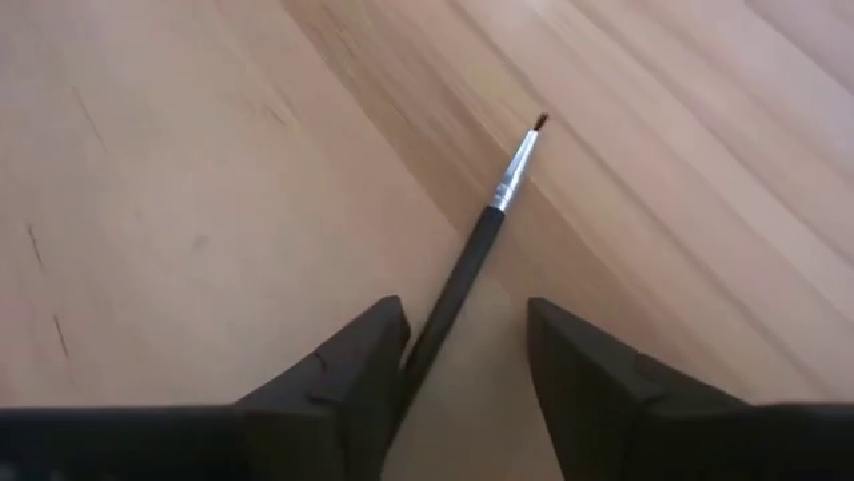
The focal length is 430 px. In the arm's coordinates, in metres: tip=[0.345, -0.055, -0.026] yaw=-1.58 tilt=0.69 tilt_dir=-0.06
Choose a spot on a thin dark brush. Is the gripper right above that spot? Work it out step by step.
Thin dark brush: pixel (493, 213)
Where the gripper would land: (465, 316)
Error right in the picture: about 0.006 m
Error up in the picture: about 0.024 m
Picture right, in the arm's axes = (cos(yaw), sin(yaw)) = (cos(-1.58), sin(-1.58)) = (-0.009, -1.000)
Picture up, in the arm's axes = (-sin(yaw), cos(yaw)) = (1.000, -0.009)
Move = error right * picture right + error up * picture up = 0.006 * (-0.009, -1.000) + 0.024 * (1.000, -0.009) = (0.024, -0.006) m
Goal = tip + move = (0.345, -0.055) + (0.024, -0.006) = (0.369, -0.061) m
Distance to move = sqrt(0.024^2 + (-0.006)^2) = 0.025 m
Lined up (within 0.02 m)? 0.025 >= 0.02, so no
